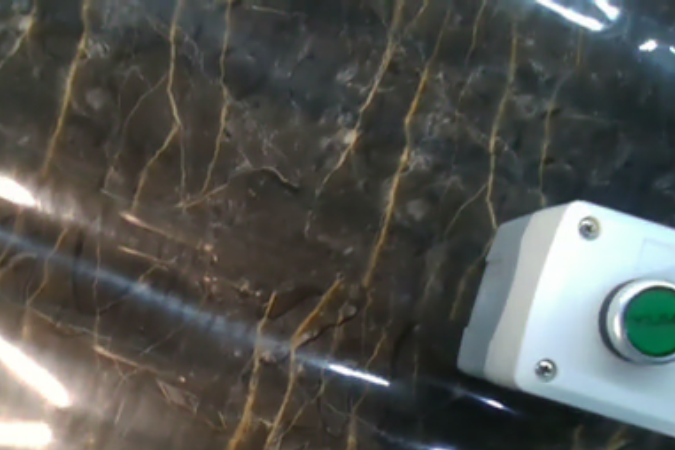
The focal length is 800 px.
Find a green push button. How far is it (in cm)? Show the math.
Position in the image: (658, 309)
Opposite edges: (659, 287), (659, 356)
Span in the image = 356 - 287 = 69 px
Physical span ~ 2.3 cm
Depth = focal length * physical span / span in the image = 800 * 2.3 / 69 = 26.7 cm
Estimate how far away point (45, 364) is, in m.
0.344
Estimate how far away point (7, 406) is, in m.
0.345
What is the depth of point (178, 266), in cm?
34.5
